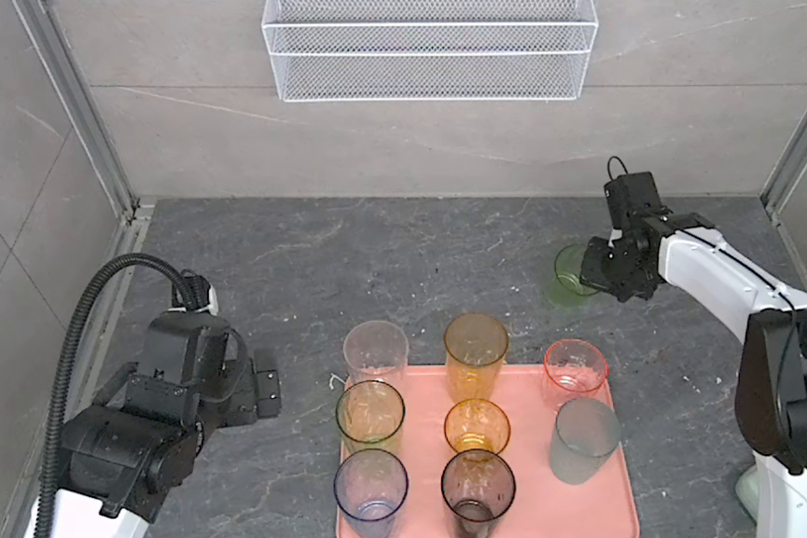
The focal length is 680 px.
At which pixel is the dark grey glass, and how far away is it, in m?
(476, 501), 0.868 m
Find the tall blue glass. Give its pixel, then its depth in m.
(372, 489), 0.853 m
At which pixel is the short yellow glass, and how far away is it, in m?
(472, 422), 0.910 m
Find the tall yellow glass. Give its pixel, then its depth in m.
(481, 343), 0.874 m
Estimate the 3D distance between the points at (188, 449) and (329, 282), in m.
0.615
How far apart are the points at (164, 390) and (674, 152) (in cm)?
98.4
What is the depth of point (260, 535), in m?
0.861
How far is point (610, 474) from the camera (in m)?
0.902
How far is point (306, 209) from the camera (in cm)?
122.9
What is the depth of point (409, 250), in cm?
116.3
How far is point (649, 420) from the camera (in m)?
0.959
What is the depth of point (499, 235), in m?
1.187
